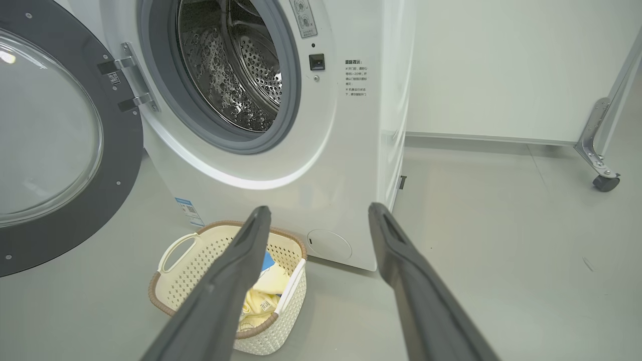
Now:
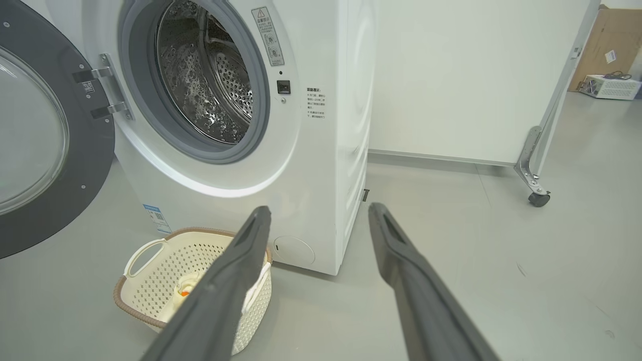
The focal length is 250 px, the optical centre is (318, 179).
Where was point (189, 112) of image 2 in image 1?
[215, 101]
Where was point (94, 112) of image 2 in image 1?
[121, 104]
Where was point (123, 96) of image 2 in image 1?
[148, 86]
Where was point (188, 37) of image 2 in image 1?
[210, 21]
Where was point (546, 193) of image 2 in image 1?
[616, 176]
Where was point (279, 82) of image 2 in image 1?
[311, 57]
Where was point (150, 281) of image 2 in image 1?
[184, 276]
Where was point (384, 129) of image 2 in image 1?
[422, 109]
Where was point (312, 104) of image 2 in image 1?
[351, 80]
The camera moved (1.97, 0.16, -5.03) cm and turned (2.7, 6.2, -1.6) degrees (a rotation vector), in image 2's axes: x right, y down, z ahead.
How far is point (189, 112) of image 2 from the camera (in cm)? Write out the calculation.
In image 1: (215, 101)
Lens distortion: small
Corrected for the turn = (215, 101) rotated by (-2.7, -6.2, 1.6) degrees = (186, 107)
Disparity in y = 107 - 112 = -5 px, too small to triangulate
Estimated depth: about 62.2 cm
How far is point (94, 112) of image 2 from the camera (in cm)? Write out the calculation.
In image 1: (121, 104)
Lens distortion: too large to triangulate
Estimated depth: about 48.9 cm
